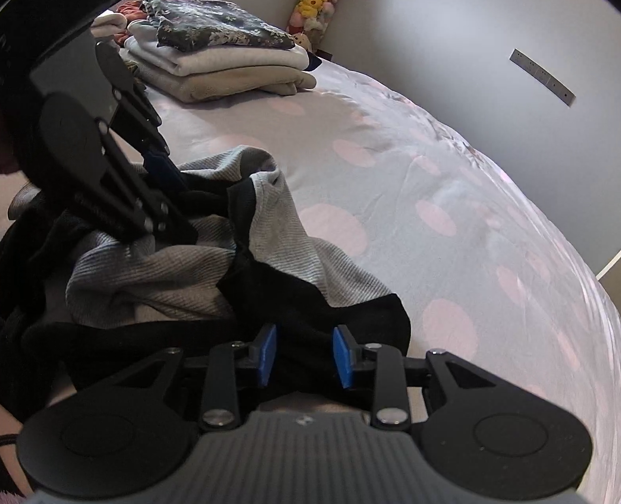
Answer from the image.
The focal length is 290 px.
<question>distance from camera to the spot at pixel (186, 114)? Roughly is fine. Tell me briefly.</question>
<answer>Approximately 35 centimetres.</answer>
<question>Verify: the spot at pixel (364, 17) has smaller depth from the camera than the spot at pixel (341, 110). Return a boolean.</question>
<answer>False</answer>
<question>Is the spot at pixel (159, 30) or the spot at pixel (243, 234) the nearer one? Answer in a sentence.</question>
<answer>That's the spot at pixel (243, 234).</answer>
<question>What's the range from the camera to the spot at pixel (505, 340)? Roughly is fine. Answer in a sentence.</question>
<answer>Its depth is about 27 centimetres.</answer>
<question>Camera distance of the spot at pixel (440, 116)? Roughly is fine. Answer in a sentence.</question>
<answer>It's 155 centimetres away.</answer>
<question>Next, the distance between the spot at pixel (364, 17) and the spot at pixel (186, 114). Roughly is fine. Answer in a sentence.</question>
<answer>It's about 190 centimetres.</answer>
